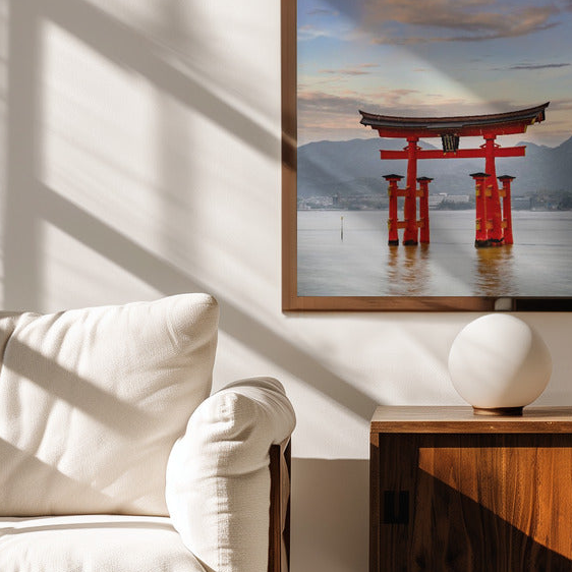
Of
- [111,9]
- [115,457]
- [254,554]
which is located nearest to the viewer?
[254,554]

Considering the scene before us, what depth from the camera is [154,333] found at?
2.22m

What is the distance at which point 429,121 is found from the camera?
99.1 inches

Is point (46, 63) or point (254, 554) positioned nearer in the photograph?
point (254, 554)

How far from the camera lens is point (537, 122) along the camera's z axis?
248 centimetres

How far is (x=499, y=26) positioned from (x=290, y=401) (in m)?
1.06

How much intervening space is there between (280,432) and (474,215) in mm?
884

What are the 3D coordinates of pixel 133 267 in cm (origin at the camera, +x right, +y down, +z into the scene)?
(-38, -5, 258)

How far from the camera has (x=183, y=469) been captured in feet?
6.07

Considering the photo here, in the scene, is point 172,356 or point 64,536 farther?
point 172,356

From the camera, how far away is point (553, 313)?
2.47 metres

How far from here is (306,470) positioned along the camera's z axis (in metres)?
2.52

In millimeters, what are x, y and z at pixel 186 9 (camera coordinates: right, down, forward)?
(-245, -687, 2575)

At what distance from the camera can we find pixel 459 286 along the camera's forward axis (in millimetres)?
2508

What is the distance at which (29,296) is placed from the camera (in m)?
2.61

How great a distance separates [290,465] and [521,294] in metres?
0.71

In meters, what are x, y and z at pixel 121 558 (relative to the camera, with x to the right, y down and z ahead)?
(-0.29, 0.47, 1.78)

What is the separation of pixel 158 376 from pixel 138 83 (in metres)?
0.80

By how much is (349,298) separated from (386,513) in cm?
64

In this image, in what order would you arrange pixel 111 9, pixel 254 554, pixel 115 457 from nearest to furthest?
pixel 254 554, pixel 115 457, pixel 111 9

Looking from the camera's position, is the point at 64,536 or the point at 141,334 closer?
the point at 64,536

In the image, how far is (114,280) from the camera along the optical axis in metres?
2.59

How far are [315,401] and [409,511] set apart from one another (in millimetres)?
540
